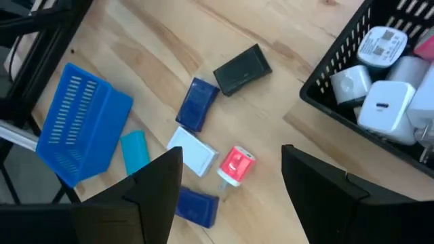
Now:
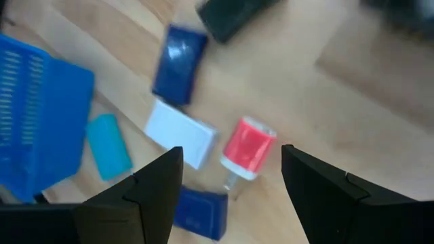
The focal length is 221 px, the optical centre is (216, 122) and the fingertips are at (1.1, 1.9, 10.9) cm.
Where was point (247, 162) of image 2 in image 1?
[235, 174]
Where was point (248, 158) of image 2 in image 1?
[236, 172]
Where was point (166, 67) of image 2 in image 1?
[188, 104]
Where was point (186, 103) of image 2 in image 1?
[199, 131]
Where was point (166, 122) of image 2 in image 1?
[183, 142]
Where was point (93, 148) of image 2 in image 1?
[124, 155]
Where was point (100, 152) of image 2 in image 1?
[129, 158]
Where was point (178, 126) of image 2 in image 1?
[191, 146]
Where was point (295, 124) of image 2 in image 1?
[268, 154]
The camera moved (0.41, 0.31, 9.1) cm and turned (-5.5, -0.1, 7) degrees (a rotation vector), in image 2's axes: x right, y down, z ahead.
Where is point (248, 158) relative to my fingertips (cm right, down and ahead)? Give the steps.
Match in image 1: (236, 172)
Lens distortion: small, but the point shifts too little to triangulate reliably
Depth ≈ 15.0 cm
Right of the camera = (x - centre x) × depth / focal length = (248 - 216) × 15.0 / 221 = 2.2 cm
Down from the camera = (y - centre y) × depth / focal length = (158 - 122) × 15.0 / 221 = 2.4 cm
From the fingertips = (right, down, depth) - fingertips = (2.2, 2.4, 15.0) - (1.1, 1.9, 10.9) = (1.1, 0.5, 4.1) cm
Would the fingertips close on that exact spot? no
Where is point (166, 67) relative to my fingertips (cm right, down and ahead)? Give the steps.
Match in image 1: (188, 104)
Lens distortion: small
Corrected for the turn = (188, 104) rotated by (5.5, 0.1, -7) degrees = (185, 86)
Parallax in x = 185 - 166 = 19 px
Pixels from centre = 185 - 216 = -31 px
Depth = (focal length × move right - pixels from centre × move ahead) / parallax = (221 × 0.41 - (-31) × 9.1) / 19 = (90.61 - (-282.1)) / 19 = 372.71 / 19 = 19.6 cm
Right of the camera = (x - centre x) × depth / focal length = (166 - 216) × 19.6 / 221 = -4.4 cm
Down from the camera = (y - centre y) × depth / focal length = (67 - 122) × 19.6 / 221 = -4.9 cm
From the fingertips = (right, down, depth) - fingertips = (-4.4, -4.9, 19.6) - (1.1, 1.9, 10.9) = (-5.5, -6.8, 8.7) cm
Would the fingertips close on that exact spot? no
